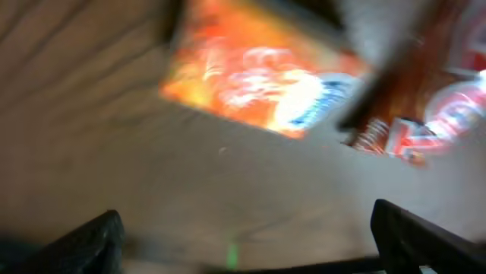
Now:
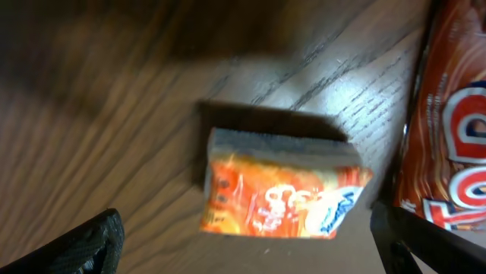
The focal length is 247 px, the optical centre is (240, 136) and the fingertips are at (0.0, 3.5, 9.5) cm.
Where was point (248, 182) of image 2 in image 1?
[228, 30]
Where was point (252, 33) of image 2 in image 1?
out of view
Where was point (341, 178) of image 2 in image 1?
[339, 61]
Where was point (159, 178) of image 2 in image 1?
[123, 21]
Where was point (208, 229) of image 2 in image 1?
[166, 92]
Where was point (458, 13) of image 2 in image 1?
out of view
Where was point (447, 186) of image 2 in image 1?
[426, 103]
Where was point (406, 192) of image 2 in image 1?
[380, 108]
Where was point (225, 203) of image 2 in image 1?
[194, 54]
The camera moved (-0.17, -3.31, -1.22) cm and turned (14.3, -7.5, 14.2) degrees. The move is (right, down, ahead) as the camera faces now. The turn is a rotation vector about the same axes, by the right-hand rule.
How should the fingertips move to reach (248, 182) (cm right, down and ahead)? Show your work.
In image 1: (228, 30)
Lens distortion: small
Without the rotation = (228, 30) rotated by (-14.3, 7.5, -14.2) degrees = (243, 99)
Parallax in y = 99 - 182 = -83 px
Pixels from centre = 99 - 136 = -37 px
Depth = (focal length * move down - pixels from centre * move ahead) / parallax = (247 * (-3.31) - (-37) * (-1.22)) / (-83) = (-817.57 - 45.14) / (-83) = -862.71 / (-83) = 10.4 cm
Right of the camera = (x - centre x) * depth / focal length = (248 - 240) * 10.4 / 247 = 0.3 cm
Down from the camera = (y - centre y) * depth / focal length = (182 - 136) * 10.4 / 247 = 1.9 cm
Offset = (right, down, depth) - fingertips = (0.3, 1.9, 10.4) - (0.0, 3.5, 9.5) = (0.3, -1.6, 0.9) cm
If I closed now, would that point be between the fingertips? maybe
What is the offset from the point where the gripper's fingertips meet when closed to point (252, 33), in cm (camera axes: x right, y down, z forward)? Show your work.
In image 1: out of view, so can't triangulate
Depth ~ 9.7 cm
Right of the camera = (x - centre x) * depth / focal length = (252 - 240) * 9.7 / 247 = 0.5 cm
Down from the camera = (y - centre y) * depth / focal length = (33 - 136) * 9.7 / 247 = -4.0 cm
Offset = (right, down, depth) - fingertips = (0.5, -4.0, 9.7) - (0.0, 3.5, 9.5) = (0.5, -7.5, 0.2) cm
If I closed now, would that point be between the fingertips? no
